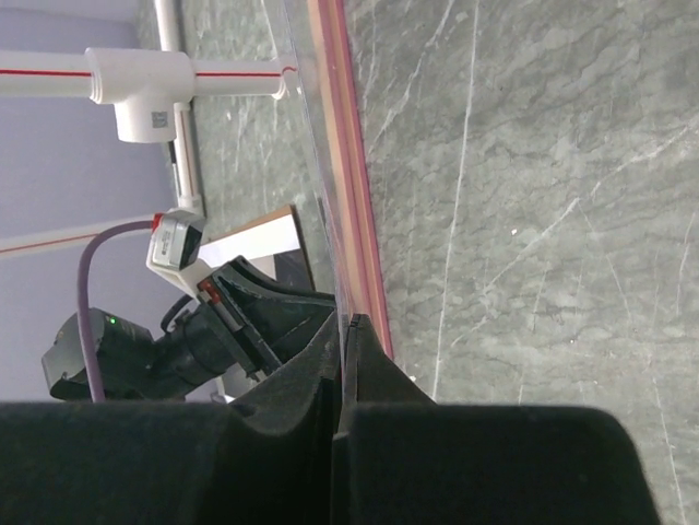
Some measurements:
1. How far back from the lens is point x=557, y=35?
About 0.242 meters
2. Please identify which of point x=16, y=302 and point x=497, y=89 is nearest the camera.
Point x=497, y=89
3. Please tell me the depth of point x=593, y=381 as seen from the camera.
About 0.267 meters
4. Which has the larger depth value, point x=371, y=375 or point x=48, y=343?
Point x=48, y=343
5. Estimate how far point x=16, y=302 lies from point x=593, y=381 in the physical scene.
About 0.829 meters
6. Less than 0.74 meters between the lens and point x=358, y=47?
Yes
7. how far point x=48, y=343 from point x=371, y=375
About 0.858 meters
